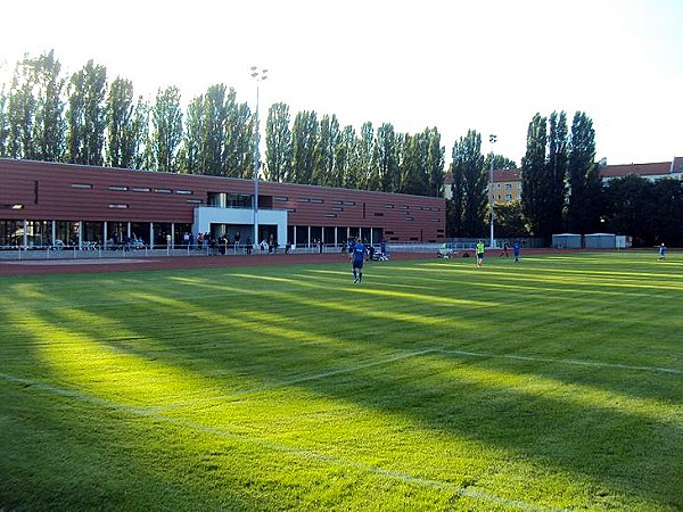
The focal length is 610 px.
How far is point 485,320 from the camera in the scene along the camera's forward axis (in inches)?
550

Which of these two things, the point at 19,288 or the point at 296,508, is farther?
the point at 19,288

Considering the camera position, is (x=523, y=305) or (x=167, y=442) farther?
(x=523, y=305)

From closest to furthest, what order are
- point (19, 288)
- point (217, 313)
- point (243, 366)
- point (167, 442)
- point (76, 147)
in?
point (167, 442)
point (243, 366)
point (217, 313)
point (19, 288)
point (76, 147)

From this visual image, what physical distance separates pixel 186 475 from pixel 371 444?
1.67m

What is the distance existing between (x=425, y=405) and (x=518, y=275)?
82.7 feet

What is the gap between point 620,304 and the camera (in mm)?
17297

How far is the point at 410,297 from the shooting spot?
1936cm

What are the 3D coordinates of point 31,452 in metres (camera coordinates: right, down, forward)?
(-2.67, 1.69, 5.29)

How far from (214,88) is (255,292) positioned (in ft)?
199

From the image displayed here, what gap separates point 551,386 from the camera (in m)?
7.81

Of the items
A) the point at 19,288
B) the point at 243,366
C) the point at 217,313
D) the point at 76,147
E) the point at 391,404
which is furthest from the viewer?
the point at 76,147

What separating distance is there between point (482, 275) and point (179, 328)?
20.8m

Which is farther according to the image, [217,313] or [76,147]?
[76,147]

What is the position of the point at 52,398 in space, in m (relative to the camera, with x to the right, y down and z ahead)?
(-3.30, 1.63, 7.01)

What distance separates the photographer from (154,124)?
7088cm

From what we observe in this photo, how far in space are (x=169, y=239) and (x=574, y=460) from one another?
55.8 metres

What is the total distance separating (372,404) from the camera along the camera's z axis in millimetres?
6926

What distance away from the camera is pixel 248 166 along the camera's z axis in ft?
251

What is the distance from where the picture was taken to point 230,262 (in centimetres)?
4422

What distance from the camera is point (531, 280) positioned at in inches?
1079

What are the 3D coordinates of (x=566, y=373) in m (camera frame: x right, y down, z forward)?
(3.12, 1.63, 8.51)

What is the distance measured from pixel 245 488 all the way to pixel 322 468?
0.69 m
